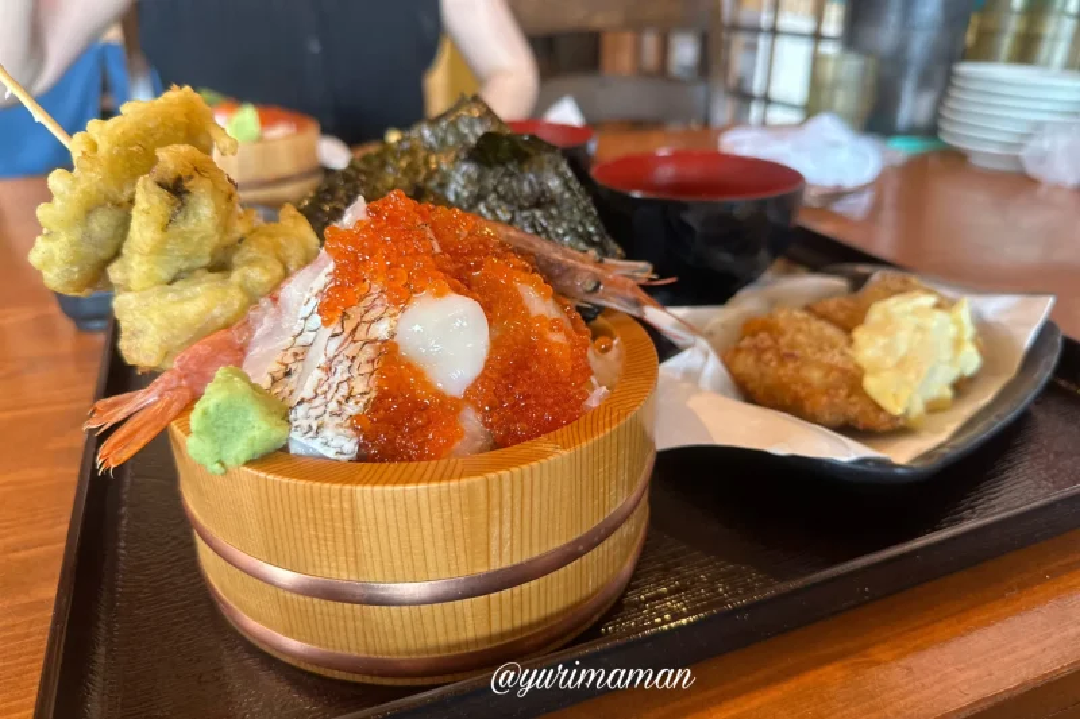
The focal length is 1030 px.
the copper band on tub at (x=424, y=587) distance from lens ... 32.0 cm
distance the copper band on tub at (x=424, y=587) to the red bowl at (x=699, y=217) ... 26.6 cm
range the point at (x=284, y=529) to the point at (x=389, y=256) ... 9.5 cm
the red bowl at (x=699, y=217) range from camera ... 51.3 cm
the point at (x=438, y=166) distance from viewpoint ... 49.0 cm
